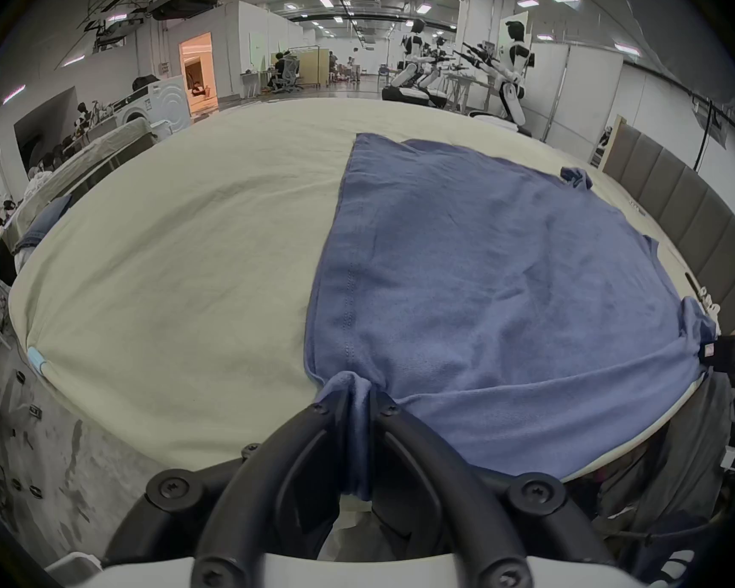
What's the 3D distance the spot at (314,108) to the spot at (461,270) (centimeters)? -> Roughly 72.7 centimeters in a straight line.
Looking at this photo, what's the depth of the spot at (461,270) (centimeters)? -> Depth: 16.5 centimeters.
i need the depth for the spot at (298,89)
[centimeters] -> Depth: 488.1 centimeters.
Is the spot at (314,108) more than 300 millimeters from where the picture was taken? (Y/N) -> Y.
